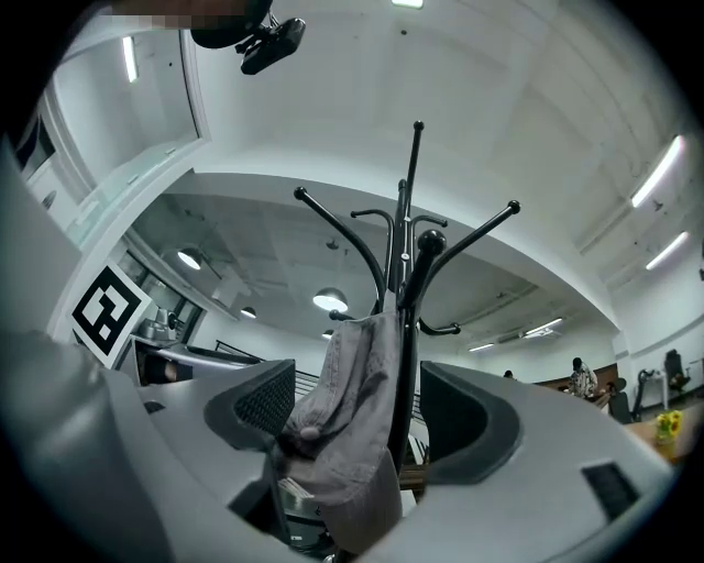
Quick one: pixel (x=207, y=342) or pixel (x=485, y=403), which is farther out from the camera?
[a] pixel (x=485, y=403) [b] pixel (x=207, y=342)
[b]
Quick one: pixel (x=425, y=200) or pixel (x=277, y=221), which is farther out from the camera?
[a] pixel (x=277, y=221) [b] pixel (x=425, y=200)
[a]
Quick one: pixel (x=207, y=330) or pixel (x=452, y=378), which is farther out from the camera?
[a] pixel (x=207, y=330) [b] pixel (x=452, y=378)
[a]
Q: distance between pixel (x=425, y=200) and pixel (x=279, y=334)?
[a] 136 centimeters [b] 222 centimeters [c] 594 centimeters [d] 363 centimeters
[c]
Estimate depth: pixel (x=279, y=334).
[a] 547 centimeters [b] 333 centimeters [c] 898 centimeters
[a]
